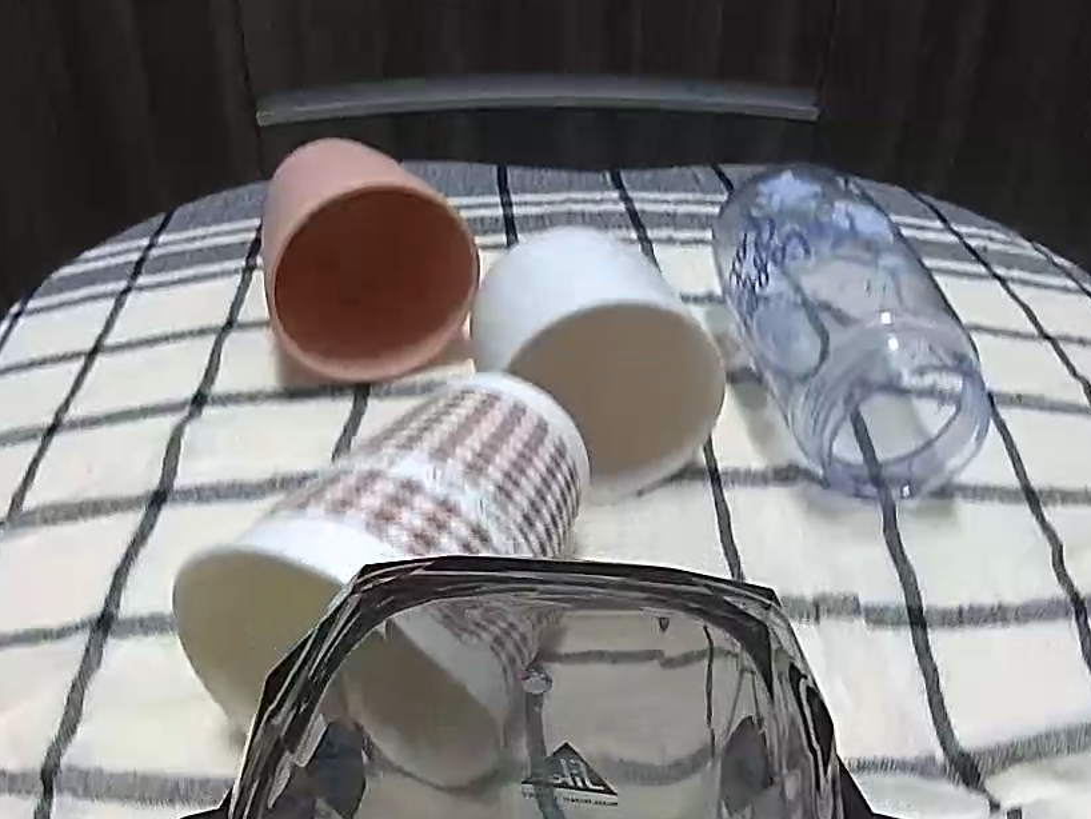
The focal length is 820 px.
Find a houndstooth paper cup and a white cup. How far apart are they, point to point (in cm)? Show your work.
Houndstooth paper cup: pixel (408, 494), depth ≈ 15.7 cm
White cup: pixel (608, 354), depth ≈ 21.0 cm
Difference across the image ≈ 5.8 cm
Depth difference = 21.0 − 15.7 = 5.3 cm
Straight-line distance = √(difference across the image² + depth difference²) = √(5.8² + 5.3²) = 7.9 cm
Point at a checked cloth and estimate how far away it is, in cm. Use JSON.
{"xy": [1088, 760], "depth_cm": 17.6}
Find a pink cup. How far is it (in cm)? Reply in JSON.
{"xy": [368, 267], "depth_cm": 28.1}
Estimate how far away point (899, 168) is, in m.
0.80
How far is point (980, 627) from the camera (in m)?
0.21
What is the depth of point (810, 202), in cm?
24.7
